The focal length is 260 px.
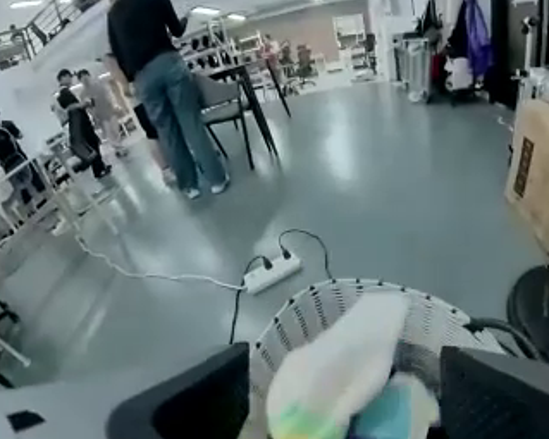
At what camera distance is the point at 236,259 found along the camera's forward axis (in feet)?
3.967

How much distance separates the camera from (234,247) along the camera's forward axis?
4.239 feet

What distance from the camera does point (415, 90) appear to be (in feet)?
8.274

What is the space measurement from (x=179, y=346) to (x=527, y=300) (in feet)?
3.889

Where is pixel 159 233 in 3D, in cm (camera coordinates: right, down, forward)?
(-74.2, 8.5, 167.4)

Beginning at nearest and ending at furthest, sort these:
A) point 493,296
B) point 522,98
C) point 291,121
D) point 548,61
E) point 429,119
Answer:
point 493,296 < point 522,98 < point 548,61 < point 429,119 < point 291,121

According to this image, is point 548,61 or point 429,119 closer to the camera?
point 548,61

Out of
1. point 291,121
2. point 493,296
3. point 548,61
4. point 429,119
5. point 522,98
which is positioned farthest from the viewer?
point 291,121

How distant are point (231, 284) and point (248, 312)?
17.7cm

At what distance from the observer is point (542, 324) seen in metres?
0.446

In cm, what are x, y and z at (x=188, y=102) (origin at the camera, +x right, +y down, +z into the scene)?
(-54.7, -70.9, 155.2)

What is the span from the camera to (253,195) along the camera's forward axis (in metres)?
1.672

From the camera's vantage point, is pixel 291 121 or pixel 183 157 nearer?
pixel 183 157

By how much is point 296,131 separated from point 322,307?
2.392 metres

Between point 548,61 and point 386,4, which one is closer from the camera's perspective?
point 548,61

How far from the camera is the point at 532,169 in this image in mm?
666

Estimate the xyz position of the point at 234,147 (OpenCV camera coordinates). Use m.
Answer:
(-0.420, -0.740, 2.692)

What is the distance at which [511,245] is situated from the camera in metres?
0.723

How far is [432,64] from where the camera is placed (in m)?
2.140

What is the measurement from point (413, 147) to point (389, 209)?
775 millimetres

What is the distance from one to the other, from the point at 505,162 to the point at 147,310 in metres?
2.054

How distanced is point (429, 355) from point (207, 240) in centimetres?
123.6

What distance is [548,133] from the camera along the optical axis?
54.3 cm
